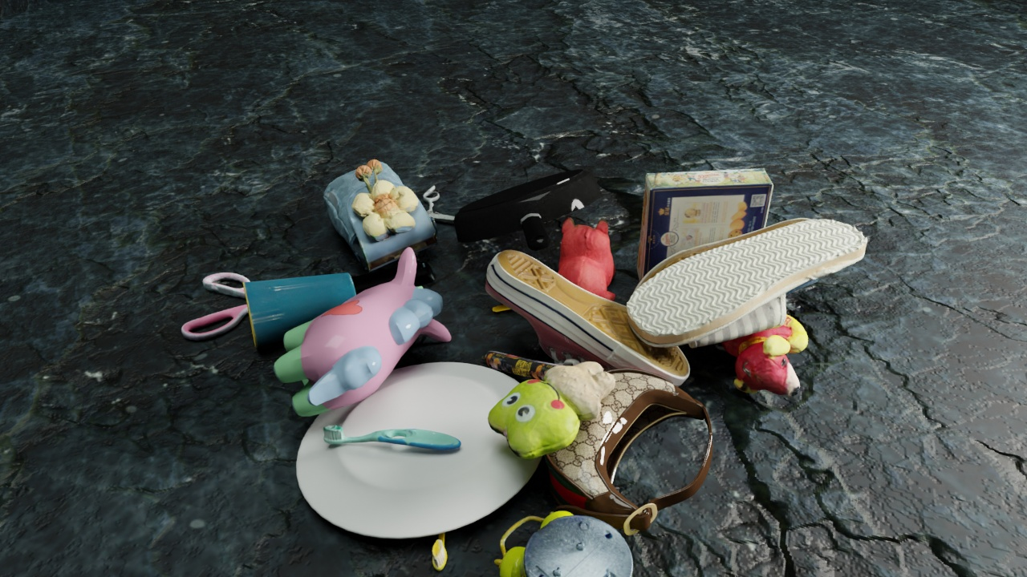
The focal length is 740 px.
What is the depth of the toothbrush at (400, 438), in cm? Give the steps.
Edges: (324, 435), (460, 441)
Actual span parallel to the image plane ≈ 12.7 cm
Span in pixels = √((460 - 324)² + (441 - 435)²) = 136 px
Depth = focal length × actual span / span in pixels = 740 × 12.7 / 136 = 69.1 cm
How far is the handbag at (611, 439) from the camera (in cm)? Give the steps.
Edges: (672, 383), (571, 512)
Actual span parallel to the image plane ≈ 14.7 cm
Span in pixels = √((672 - 571)² + (512 - 383)²) = 164 px
Depth = focal length × actual span / span in pixels = 740 × 14.7 / 164 = 66.3 cm
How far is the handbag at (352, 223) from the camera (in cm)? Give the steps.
Edges: (346, 172), (397, 258)
Actual span parallel to the image plane ≈ 13.7 cm
Span in pixels = √((397 - 346)² + (258 - 172)²) = 100 px
Depth = focal length × actual span / span in pixels = 740 × 13.7 / 100 = 101.4 cm
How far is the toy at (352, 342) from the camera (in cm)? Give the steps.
Edges: (292, 403), (442, 299)
Actual span parallel to the image plane ≈ 19.1 cm
Span in pixels = √((442 - 292)² + (403 - 299)²) = 183 px
Depth = focal length × actual span / span in pixels = 740 × 19.1 / 183 = 77.2 cm
